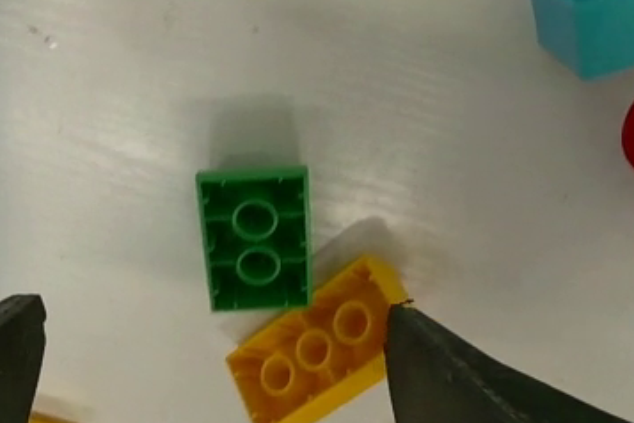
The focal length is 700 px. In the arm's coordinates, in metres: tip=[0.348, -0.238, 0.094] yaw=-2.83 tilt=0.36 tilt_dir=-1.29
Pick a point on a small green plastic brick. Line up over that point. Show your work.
Small green plastic brick: at (251, 210)
Going straight down, the gripper lands at: (216, 193)
Gap right in the image ≈ 0.010 m
Gap up in the image ≈ -0.007 m
Image right, in the arm's axes = (cos(yaw), sin(yaw)) = (cos(-2.83), sin(-2.83)) = (-0.952, -0.307)
Image up, in the arm's axes = (-sin(yaw), cos(yaw)) = (0.307, -0.952)
Move = gap right · image right + gap up · image up = 0.010 · (-0.952, -0.307) + (-0.007) · (0.307, -0.952) = (-0.012, 0.004) m
Goal = tip + move = (0.348, -0.238) + (-0.012, 0.004) = (0.336, -0.234) m
Length of the move = √((-0.012)² + 0.004²) = 0.013 m
Lined up already (within 0.02 m)? 0.013 < 0.02, so yes
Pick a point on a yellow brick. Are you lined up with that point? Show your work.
Yellow brick: at (315, 358)
Going straight down, the gripper lands at: (216, 193)
Gap right in the image ≈ 0.032 m
Gap up in the image ≈ -0.060 m
Image right, in the arm's axes = (cos(yaw), sin(yaw)) = (cos(-2.83), sin(-2.83)) = (-0.952, -0.307)
Image up, in the arm's axes = (-sin(yaw), cos(yaw)) = (0.307, -0.952)
Move = gap right · image right + gap up · image up = 0.032 · (-0.952, -0.307) + (-0.060) · (0.307, -0.952) = (-0.049, 0.047) m
Goal = tip + move = (0.348, -0.238) + (-0.049, 0.047) = (0.299, -0.191) m
Length of the move = √((-0.049)² + 0.047²) = 0.068 m
Lined up (within 0.02 m)? 0.068 ≥ 0.02, so no
